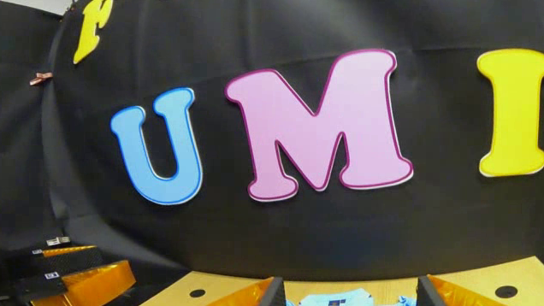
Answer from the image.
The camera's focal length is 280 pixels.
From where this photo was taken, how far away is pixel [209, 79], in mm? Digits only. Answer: 576
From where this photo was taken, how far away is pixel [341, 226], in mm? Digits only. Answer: 555
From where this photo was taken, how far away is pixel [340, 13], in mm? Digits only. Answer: 461
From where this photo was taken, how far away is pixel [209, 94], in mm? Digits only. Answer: 582
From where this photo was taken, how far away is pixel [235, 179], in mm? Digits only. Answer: 608
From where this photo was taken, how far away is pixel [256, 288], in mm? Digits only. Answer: 127
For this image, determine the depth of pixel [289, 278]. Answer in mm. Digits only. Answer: 669
